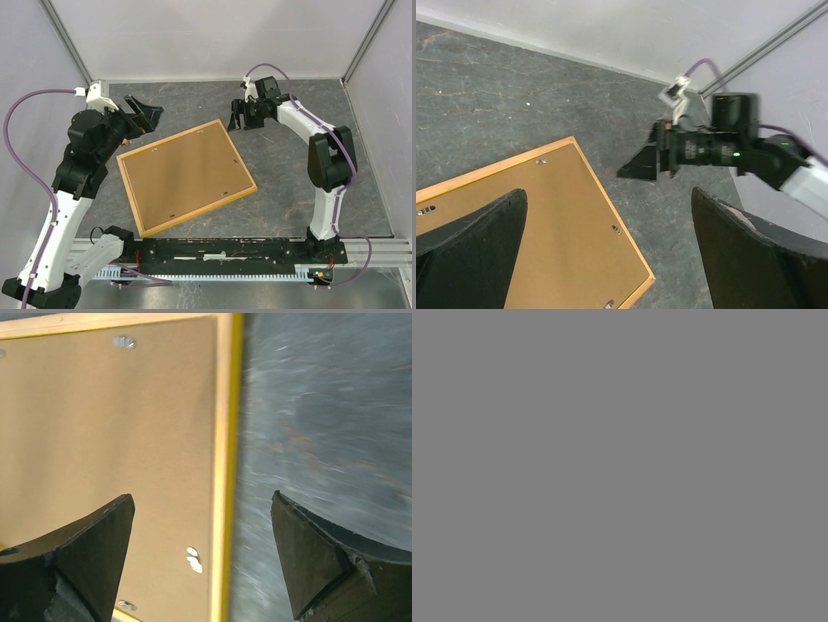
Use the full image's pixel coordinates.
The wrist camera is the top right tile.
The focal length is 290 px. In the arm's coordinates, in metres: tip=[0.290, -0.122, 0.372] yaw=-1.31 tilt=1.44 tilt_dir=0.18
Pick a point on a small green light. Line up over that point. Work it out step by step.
Small green light: at (736, 155)
Where the gripper would land: (478, 279)
Offset right in the picture ≈ 0.278 m
Offset up in the picture ≈ 0.159 m
Picture right, in the arm's axes = (cos(yaw), sin(yaw)) = (cos(-1.31), sin(-1.31)) = (0.258, -0.966)
Picture up, in the arm's axes = (-sin(yaw), cos(yaw)) = (0.966, 0.258)
Move = offset right · picture right + offset up · picture up = 0.278 · (0.258, -0.966) + 0.159 · (0.966, 0.258) = (0.225, -0.228) m
Goal = tip + move = (0.290, -0.122) + (0.225, -0.228) = (0.515, -0.350) m
Length of the move = √(0.225² + (-0.228)²) = 0.320 m
Lined up already (within 0.02 m)? 0.320 ≥ 0.02, so no
